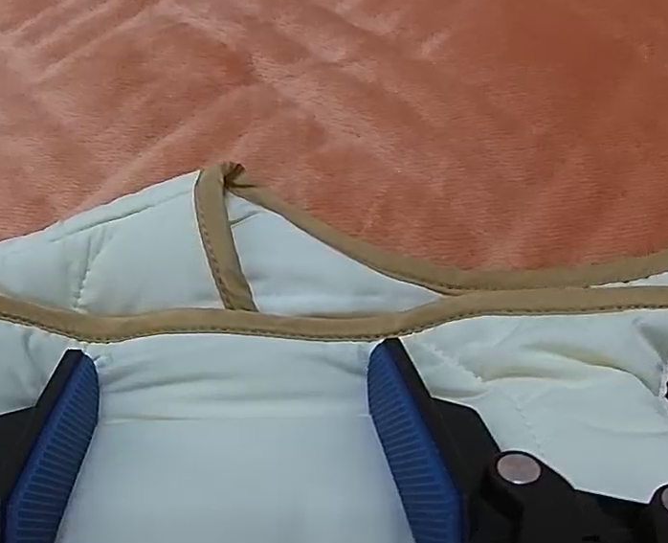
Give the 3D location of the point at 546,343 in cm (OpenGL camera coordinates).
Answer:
(4.5, -1.6, -11.9)

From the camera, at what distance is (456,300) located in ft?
0.419

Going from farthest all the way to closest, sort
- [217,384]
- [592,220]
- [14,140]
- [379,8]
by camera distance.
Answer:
1. [379,8]
2. [14,140]
3. [592,220]
4. [217,384]

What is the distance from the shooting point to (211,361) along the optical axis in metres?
0.118

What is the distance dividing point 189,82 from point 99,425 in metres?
0.106

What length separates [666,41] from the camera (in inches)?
6.67

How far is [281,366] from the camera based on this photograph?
11.8 centimetres

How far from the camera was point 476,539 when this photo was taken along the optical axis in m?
0.072

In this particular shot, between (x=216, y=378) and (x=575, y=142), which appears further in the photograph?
(x=575, y=142)

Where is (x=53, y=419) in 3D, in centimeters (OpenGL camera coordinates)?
(-4.5, -2.6, -8.7)

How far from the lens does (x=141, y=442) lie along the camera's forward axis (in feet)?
0.339

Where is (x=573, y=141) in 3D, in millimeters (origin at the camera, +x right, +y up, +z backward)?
(67, 33, -150)

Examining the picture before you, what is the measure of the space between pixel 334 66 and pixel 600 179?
0.271ft

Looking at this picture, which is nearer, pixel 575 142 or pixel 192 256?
pixel 192 256

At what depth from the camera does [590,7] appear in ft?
0.584

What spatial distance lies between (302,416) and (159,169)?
7.9 centimetres

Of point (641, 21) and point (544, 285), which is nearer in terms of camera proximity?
point (544, 285)

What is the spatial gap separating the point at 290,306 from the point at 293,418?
0.091 ft

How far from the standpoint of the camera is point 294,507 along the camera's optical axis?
9.3cm

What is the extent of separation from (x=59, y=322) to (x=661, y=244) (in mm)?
145

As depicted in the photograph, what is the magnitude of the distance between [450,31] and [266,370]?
0.120m

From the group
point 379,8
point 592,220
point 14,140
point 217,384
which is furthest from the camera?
point 379,8

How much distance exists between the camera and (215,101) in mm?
162
